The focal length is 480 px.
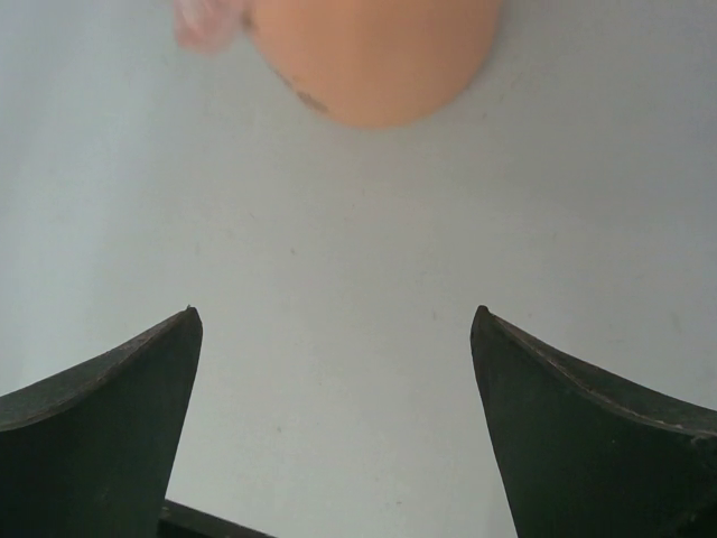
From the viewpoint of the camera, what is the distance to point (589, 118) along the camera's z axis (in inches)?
16.33

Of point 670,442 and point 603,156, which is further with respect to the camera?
point 603,156

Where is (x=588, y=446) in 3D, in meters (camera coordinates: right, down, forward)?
(0.039, 0.030, 0.082)

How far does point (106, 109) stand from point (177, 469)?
0.41 m

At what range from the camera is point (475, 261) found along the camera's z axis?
41.3 centimetres

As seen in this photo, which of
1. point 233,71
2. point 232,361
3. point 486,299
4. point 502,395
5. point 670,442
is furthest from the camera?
point 233,71

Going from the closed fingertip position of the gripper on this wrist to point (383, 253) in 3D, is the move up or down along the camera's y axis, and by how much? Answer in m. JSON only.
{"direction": "up", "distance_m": 0.030}

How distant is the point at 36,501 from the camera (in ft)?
0.22

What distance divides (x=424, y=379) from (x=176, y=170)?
0.34 metres

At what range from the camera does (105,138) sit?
54.9 cm

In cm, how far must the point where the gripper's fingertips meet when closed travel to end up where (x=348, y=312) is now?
28.3

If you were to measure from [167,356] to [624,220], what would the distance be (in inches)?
14.99

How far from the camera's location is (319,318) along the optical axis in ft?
1.43

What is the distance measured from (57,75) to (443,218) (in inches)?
20.67

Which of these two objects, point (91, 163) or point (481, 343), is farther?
point (91, 163)

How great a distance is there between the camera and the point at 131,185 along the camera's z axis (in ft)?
1.72

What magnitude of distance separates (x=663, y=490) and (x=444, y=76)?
0.39m

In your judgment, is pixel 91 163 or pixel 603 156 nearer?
pixel 603 156

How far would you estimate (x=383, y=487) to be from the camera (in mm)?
392

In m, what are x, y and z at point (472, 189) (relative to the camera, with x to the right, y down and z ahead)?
(0.099, -0.069, 0.427)

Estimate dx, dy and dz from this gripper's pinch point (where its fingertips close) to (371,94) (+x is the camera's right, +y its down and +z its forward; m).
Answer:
(0.018, -0.156, 0.236)

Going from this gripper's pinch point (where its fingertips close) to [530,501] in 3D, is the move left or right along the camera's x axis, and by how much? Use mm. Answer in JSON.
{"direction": "right", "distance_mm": 45}

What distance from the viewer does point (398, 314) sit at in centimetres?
41.9

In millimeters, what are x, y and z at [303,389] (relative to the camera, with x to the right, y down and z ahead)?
(-50, 107, 426)

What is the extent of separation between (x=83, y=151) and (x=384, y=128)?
0.36 meters

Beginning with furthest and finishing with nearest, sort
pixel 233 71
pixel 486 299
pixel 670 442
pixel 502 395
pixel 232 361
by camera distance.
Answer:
pixel 233 71 > pixel 232 361 > pixel 486 299 > pixel 502 395 > pixel 670 442

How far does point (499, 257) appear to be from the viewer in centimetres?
40.9
